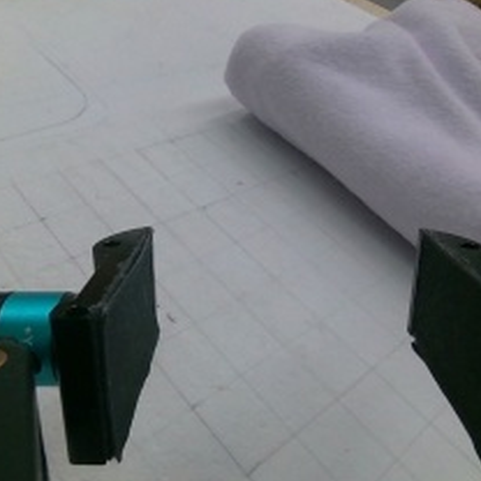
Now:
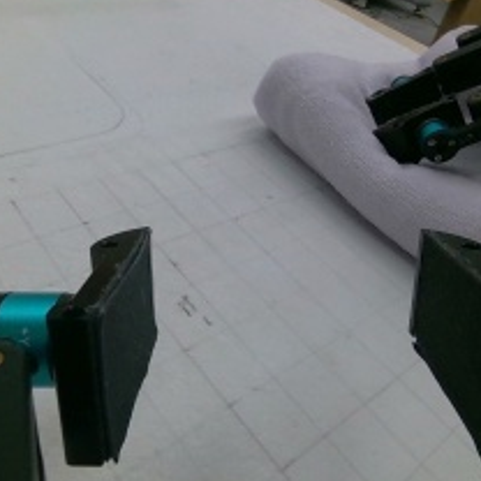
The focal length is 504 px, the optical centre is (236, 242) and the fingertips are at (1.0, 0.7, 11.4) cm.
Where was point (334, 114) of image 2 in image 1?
[308, 84]
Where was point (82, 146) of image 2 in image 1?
[40, 138]
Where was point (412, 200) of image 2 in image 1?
[396, 177]
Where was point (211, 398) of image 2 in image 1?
[173, 401]
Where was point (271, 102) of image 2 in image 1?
[242, 79]
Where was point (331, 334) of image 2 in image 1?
[303, 325]
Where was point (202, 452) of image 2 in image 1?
[162, 458]
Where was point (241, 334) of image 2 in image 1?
[207, 329]
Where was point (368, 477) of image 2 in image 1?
[340, 477]
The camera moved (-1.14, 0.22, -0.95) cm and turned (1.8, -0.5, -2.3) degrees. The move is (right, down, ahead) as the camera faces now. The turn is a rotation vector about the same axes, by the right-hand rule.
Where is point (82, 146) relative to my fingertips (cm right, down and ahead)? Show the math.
Same point in image 1: (40, 138)
Lens distortion: small
Corrected for the turn = (40, 138) rotated by (-1.8, 0.5, 2.3) degrees = (50, 147)
Shift in x = 50 − 82 = -32 px
Pixels from centre = 50 − 236 = -186 px
Depth = (focal length × move right − pixels from centre × move ahead) ÷ shift = (504 × (-1.14) − (-186) × (-0.95)) ÷ (-32) = (-574.56 − 176.7) ÷ (-32) = -751.26 ÷ (-32) = 23.5 cm
Right of the camera = (x − centre x) × depth ÷ focal length = (82 − 236) × 23.5 ÷ 504 = -7.2 cm
Down from the camera = (y − centre y) × depth ÷ focal length = (146 − 242) × 23.5 ÷ 504 = -4.5 cm
From the fingertips = (right, down, depth) − fingertips = (-7.2, -4.5, 23.5) − (1.0, 0.7, 11.4) = (-8.2, -5.2, 12.1) cm
Between the fingers? no
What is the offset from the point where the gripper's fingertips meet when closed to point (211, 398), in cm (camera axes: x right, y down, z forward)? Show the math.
Same point in image 1: (173, 401)
Lens distortion: small
Corrected for the turn = (173, 401) rotated by (-1.8, 0.5, 2.3) degrees = (170, 416)
Shift in x = 170 − 211 = -41 px
Pixels from centre = 170 − 236 = -66 px
Depth = (focal length × move right − pixels from centre × move ahead) ÷ shift = (504 × (-1.14) − (-66) × (-0.95)) ÷ (-41) = (-574.56 − 62.7) ÷ (-41) = -637.26 ÷ (-41) = 15.5 cm
Right of the camera = (x − centre x) × depth ÷ focal length = (211 − 236) × 15.5 ÷ 504 = -0.8 cm
Down from the camera = (y − centre y) × depth ÷ focal length = (398 − 242) × 15.5 ÷ 504 = 4.8 cm
From the fingertips = (right, down, depth) − fingertips = (-0.8, 4.8, 15.5) − (1.0, 0.7, 11.4) = (-1.8, 4.1, 4.1) cm
Between the fingers? no
